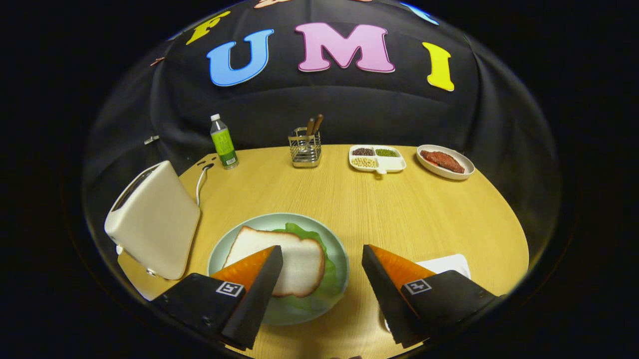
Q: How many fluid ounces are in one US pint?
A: 16 fluid ounces
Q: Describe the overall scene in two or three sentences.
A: A gripper with orange and black fingers reaches over a light wooden table set with food and kitchen items, including a plate with bread and green leaves. A white appliance, a bottle, a wire holder and some dishes of food are arranged around the table. Behind it hangs a dark cloth decorated with colourful letters.
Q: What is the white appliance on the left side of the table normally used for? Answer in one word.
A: Toasting
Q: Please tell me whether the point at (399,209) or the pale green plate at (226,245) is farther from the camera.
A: The point at (399,209).
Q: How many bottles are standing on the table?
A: Just one
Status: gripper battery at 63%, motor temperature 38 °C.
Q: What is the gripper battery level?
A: 63%
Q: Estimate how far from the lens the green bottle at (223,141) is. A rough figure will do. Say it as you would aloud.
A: Forty-four centimetres.
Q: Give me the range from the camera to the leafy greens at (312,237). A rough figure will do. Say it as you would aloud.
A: Twenty-two centimetres.
